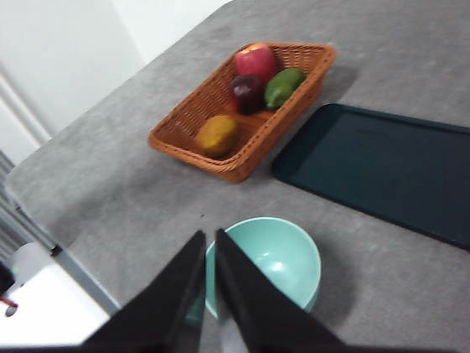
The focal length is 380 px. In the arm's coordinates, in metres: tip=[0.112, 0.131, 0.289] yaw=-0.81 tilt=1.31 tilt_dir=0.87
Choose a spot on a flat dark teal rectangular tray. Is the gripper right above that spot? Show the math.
Flat dark teal rectangular tray: pixel (390, 169)
Going straight down, the gripper lands: below the picture
Gap right in the picture ≈ 0.130 m
Gap up in the picture ≈ 0.274 m
Picture right, in the arm's axes = (cos(yaw), sin(yaw)) = (cos(-0.81), sin(-0.81)) = (0.689, -0.724)
Picture up, in the arm's axes = (-sin(yaw), cos(yaw)) = (0.724, 0.689)
Move = gap right × picture right + gap up × picture up = 0.130 × (0.689, -0.724) + 0.274 × (0.724, 0.689) = (0.288, 0.095) m
Goal = tip + move = (0.112, 0.131) + (0.288, 0.095) = (0.400, 0.226) m
Length of the move = √(0.288² + 0.095²) = 0.303 m
Lined up (within 0.02 m)? 0.303 ≥ 0.02, so no
